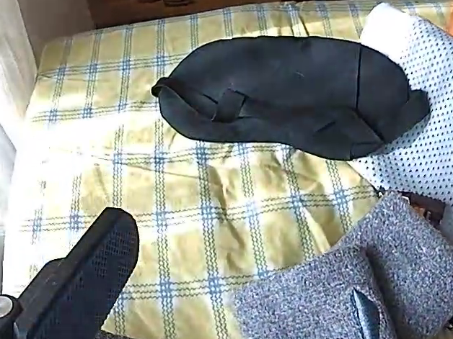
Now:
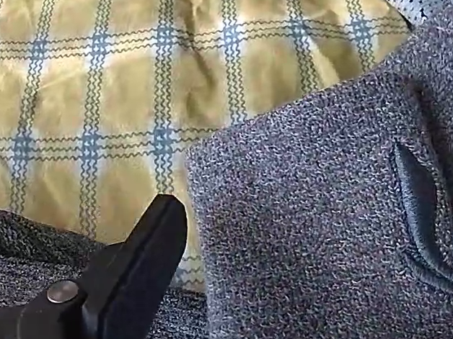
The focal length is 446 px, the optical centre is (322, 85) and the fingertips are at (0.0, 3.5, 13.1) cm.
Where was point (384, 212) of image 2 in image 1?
[349, 327]
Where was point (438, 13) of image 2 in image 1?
[390, 189]
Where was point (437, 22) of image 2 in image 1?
[383, 206]
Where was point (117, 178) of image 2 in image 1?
[187, 309]
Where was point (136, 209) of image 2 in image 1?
[202, 328]
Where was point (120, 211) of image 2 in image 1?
[192, 330]
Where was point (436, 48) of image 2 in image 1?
[382, 224]
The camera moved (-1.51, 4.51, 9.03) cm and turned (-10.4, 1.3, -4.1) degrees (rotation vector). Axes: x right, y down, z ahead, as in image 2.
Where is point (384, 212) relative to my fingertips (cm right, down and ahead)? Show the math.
Match in image 1: (349, 327)
Lens distortion: significant, but it mostly cancels in the depth
Corrected for the turn = (349, 327) rotated by (10.4, -1.3, 4.1) degrees = (324, 231)
Disparity in x = 324 - 384 = -60 px
Pixels from centre = 324 - 322 = 2 px
Depth = (focal length · move right - pixels from centre · move ahead) / disparity = (446 · (-1.51) - 2 · 9.03) / (-60) = (-673.46 - 18.06) / (-60) = -691.52 / (-60) = 11.5 cm
Right of the camera ≈ 1.7 cm
Down from the camera ≈ 3.4 cm
From the fingertips = (right, down, depth) - fingertips = (1.7, 3.4, 11.5) - (0.0, 3.5, 13.1) = (1.7, -0.1, -1.6) cm
Between the fingers? yes
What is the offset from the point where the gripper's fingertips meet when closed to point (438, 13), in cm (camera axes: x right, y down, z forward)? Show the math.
Match in image 1: (390, 189)
Lens distortion: too large to triangulate
Estimated depth ≈ 15.1 cm
Right of the camera ≈ 4.1 cm
Down from the camera ≈ -2.5 cm
From the fingertips = (right, down, depth) - fingertips = (4.1, -2.5, 15.1) - (0.0, 3.5, 13.1) = (4.1, -6.0, 2.0) cm
Between the fingers? no
